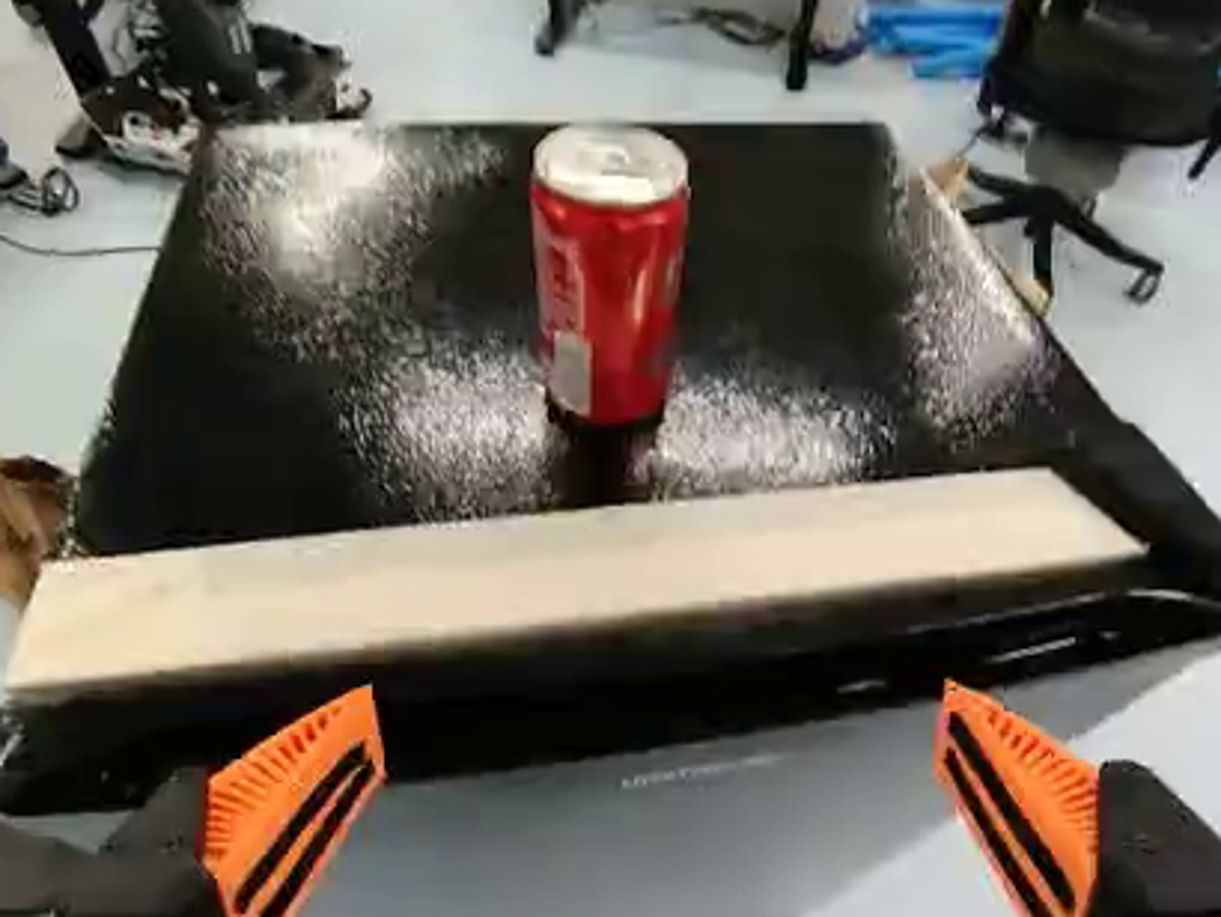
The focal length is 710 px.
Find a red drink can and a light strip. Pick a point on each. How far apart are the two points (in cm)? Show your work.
Red drink can: pixel (609, 287), depth ≈ 27.5 cm
Light strip: pixel (567, 582), depth ≈ 27.5 cm
Offset in the image plane ≈ 11.6 cm
Depth offset = 27.5 − 27.5 = 0.0 cm
Straight-line distance = √(offset in the image plane² + depth offset²) = √(11.6² + 0.0²) = 11.6 cm
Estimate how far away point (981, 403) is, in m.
0.354
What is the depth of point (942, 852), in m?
1.008
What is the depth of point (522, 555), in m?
0.282
